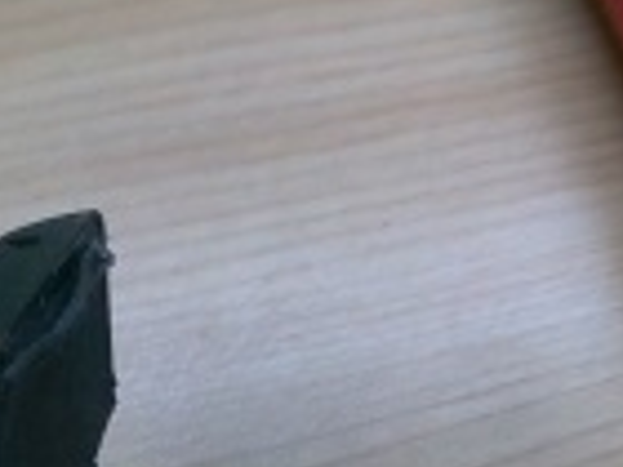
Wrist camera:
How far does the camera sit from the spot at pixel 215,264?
16.7 centimeters
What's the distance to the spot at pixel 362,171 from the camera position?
17.9 centimeters
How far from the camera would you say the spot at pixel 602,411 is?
15.7 centimeters
